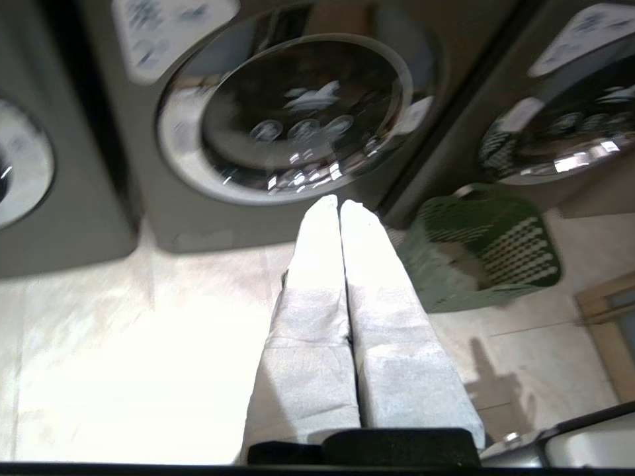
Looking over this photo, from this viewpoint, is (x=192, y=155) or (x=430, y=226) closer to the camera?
(x=192, y=155)

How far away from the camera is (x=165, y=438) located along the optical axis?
1094 mm

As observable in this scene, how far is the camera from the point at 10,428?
40.77 inches

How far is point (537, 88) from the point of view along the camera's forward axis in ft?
2.979

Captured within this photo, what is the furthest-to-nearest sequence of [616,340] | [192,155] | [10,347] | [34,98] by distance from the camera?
[616,340] → [10,347] → [192,155] → [34,98]

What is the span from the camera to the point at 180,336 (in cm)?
120.4

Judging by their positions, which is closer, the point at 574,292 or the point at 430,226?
the point at 430,226

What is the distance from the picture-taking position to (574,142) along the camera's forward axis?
3.837 feet

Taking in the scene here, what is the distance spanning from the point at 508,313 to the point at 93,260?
4.306ft

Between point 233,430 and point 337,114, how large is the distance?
83.8cm

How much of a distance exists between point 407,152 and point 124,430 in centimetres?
100.5

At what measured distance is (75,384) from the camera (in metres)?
1.102

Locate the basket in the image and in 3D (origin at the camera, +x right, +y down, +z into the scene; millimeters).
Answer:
(479,248), at (541, 34, 1476)

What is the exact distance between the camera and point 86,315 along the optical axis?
1174 mm

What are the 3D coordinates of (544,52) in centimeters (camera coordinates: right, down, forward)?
(41.3, -33.9, 81.2)

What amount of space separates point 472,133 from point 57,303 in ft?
3.830

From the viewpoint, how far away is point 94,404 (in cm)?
109.3

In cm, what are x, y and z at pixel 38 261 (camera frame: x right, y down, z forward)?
(-73.4, 6.1, 110.9)
